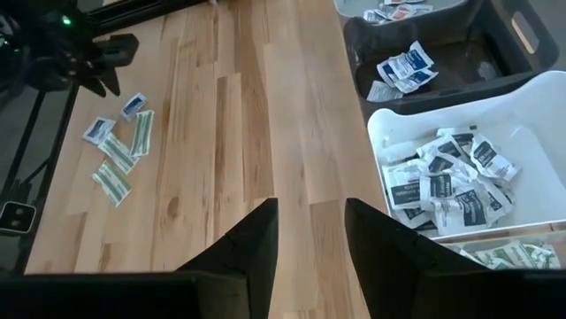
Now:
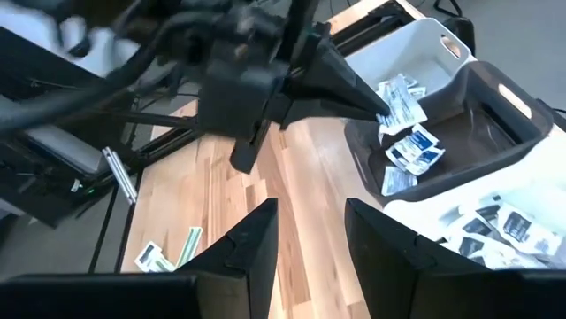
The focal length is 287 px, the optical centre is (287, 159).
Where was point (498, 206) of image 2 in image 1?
[472, 135]
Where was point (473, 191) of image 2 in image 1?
[455, 116]
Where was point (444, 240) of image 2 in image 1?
[416, 156]
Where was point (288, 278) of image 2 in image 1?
[253, 174]
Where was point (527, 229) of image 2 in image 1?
[492, 158]
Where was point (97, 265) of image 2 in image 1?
[28, 147]
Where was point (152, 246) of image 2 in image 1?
[102, 121]
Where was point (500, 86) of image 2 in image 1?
[516, 15]
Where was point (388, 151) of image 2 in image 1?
[380, 66]
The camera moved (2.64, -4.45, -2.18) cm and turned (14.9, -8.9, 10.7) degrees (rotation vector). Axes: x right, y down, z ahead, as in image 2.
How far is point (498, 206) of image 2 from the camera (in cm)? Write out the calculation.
Match in image 1: (472, 135)
Lens distortion: small
Corrected for the turn = (472, 135) rotated by (-14.9, 8.9, -10.7) degrees = (540, 169)
Parallax in x = 540 - 498 = 42 px
Pixels from centre = 540 - 287 = 253 px
Depth = (focal length * move right - pixels from centre * move ahead) / parallax = (287 * 2.64 - 253 * (-2.18)) / 42 = (757.68 - (-551.54)) / 42 = 1309.22 / 42 = 31.2 cm
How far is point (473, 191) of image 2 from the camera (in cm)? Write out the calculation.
Match in image 1: (455, 116)
Lens distortion: small
Corrected for the turn = (455, 116) rotated by (-14.9, 8.9, -10.7) degrees = (512, 153)
Parallax in x = 512 - 473 = 39 px
Pixels from centre = 512 - 287 = 225 px
Depth = (focal length * move right - pixels from centre * move ahead) / parallax = (287 * 2.64 - 225 * (-2.18)) / 39 = (757.68 - (-490.5)) / 39 = 1248.18 / 39 = 32.0 cm
